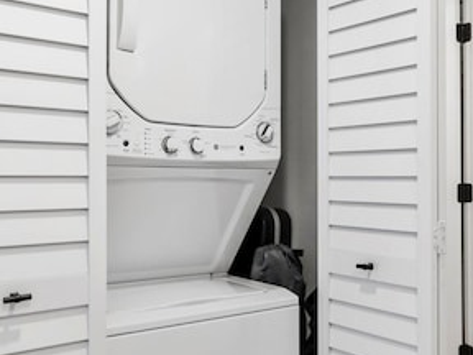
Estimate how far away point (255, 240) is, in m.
2.18
